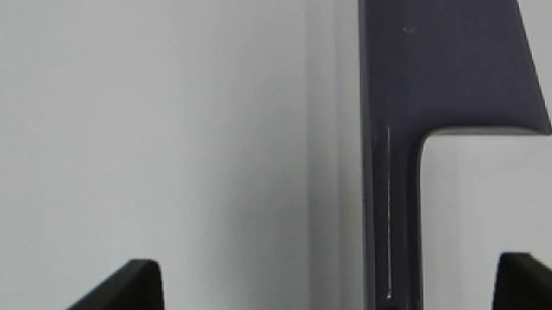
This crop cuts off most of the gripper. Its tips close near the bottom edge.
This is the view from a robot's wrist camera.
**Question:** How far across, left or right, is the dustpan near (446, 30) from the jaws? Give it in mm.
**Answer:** 79 millimetres right

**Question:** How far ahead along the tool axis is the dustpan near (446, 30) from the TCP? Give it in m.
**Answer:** 0.262 metres

